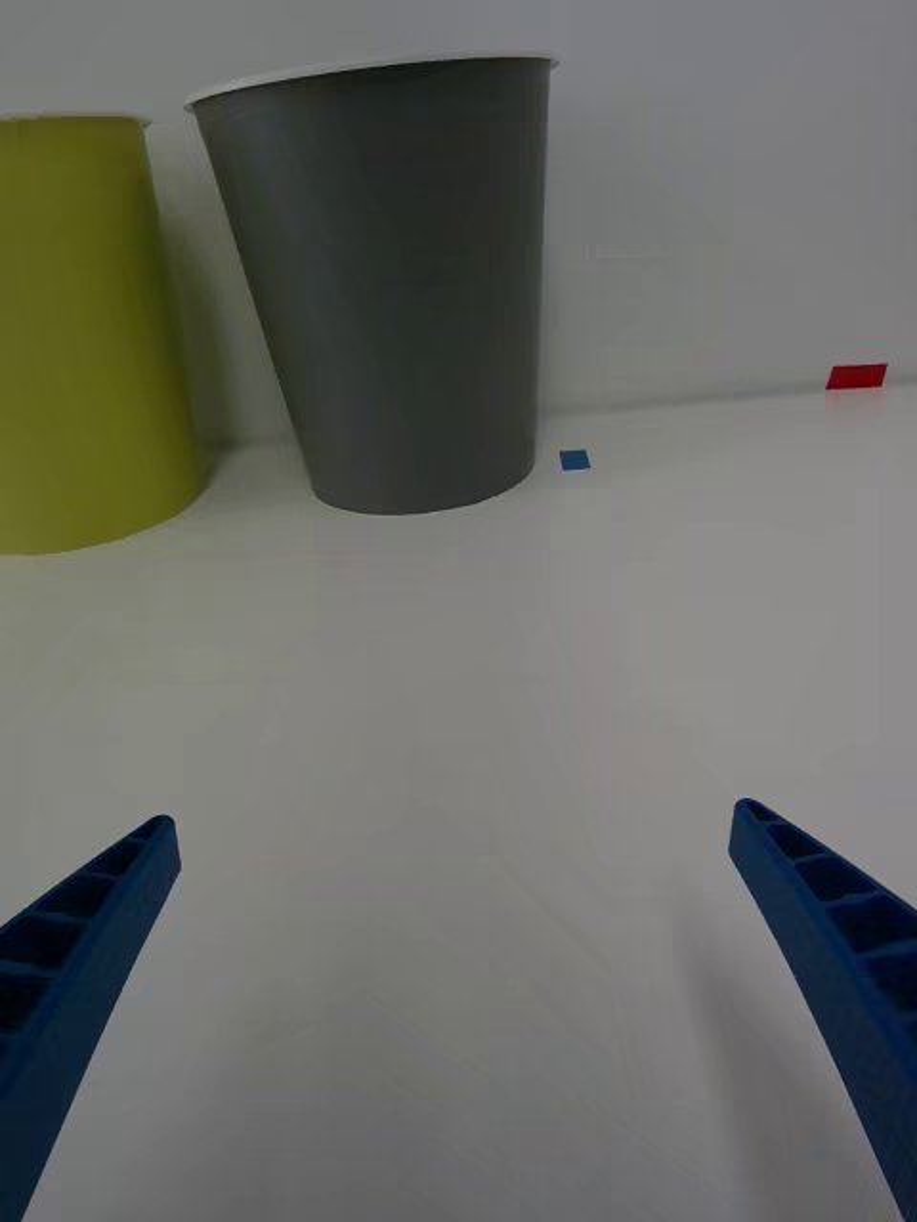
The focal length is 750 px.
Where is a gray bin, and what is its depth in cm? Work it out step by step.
Position in the image: (402, 289)
Edge pixels: (370, 62), (394, 514)
Size in pixels = √((394 − 370)² + (514 − 62)²) = 453 px
Real size ≈ 22.8 cm
Distance from the camera = focal length × real size / size in pixels = 750 × 22.8 / 453 = 37.7 cm
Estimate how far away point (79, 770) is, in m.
0.288
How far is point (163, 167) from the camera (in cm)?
51.0
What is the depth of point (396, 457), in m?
0.445
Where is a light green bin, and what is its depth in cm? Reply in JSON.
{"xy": [79, 337], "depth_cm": 41.7}
